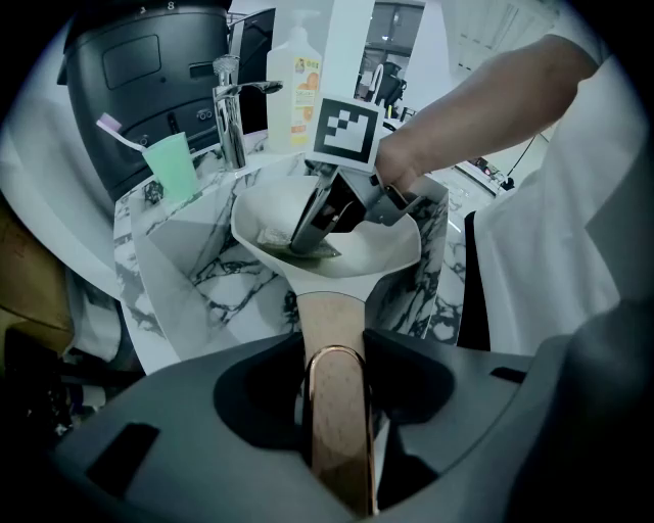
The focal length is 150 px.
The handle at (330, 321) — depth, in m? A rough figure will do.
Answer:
~0.10m
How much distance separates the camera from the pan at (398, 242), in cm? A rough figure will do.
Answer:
~28cm
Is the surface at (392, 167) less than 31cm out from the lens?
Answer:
yes
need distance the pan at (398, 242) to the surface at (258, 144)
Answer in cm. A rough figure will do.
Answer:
~38cm
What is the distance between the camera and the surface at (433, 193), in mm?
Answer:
~264mm
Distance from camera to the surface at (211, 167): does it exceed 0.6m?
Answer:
no
